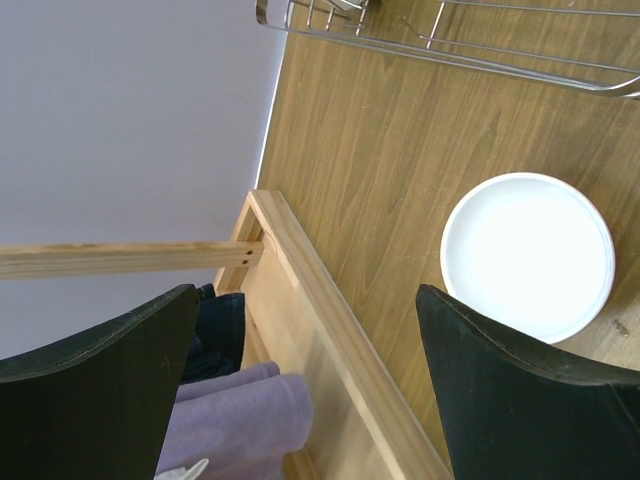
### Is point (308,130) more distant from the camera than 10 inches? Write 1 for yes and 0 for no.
1

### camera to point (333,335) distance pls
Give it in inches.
about 17.6 inches

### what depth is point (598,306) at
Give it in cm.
about 22.6 centimetres

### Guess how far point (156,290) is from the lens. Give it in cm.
about 67.9 centimetres

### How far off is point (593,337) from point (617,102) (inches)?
about 6.4 inches

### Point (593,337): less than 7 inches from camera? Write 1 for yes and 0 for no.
0

